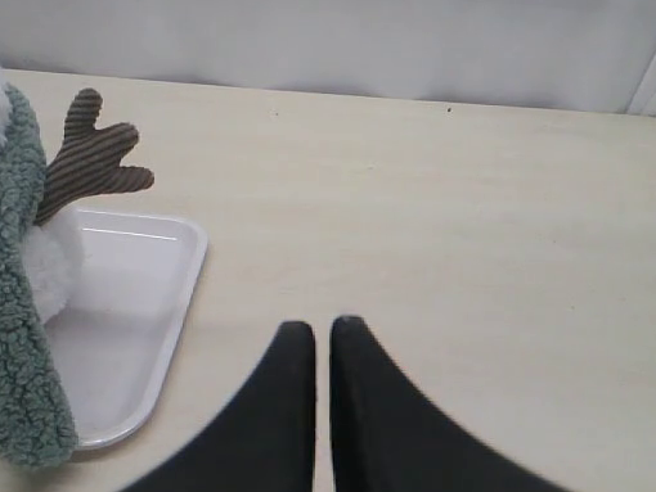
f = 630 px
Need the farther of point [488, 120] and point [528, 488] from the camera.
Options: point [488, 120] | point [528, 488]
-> point [488, 120]
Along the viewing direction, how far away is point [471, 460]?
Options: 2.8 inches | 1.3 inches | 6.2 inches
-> 2.8 inches
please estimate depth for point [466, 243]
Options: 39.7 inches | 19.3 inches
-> 19.3 inches
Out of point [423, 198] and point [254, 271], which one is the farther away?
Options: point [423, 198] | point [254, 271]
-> point [423, 198]
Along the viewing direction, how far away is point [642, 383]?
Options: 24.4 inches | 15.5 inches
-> 15.5 inches
